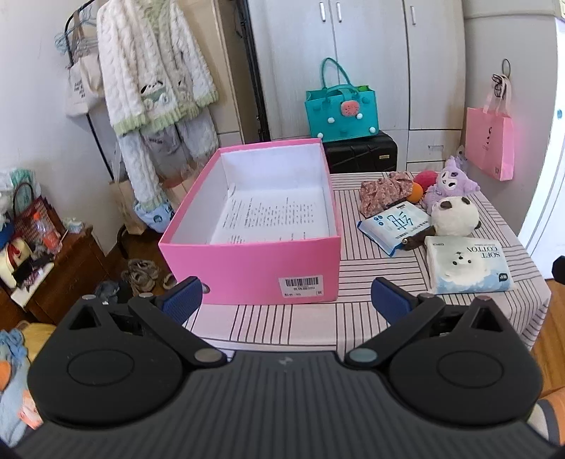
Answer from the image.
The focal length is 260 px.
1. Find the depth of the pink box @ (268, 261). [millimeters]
276 millimeters
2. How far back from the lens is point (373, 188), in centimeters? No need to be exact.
47 centimeters
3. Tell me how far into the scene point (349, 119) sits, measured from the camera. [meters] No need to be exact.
1.02 meters
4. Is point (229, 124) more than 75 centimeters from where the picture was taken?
Yes
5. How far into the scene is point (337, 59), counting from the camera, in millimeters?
1022 millimeters
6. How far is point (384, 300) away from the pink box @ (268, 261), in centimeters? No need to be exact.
18 centimeters
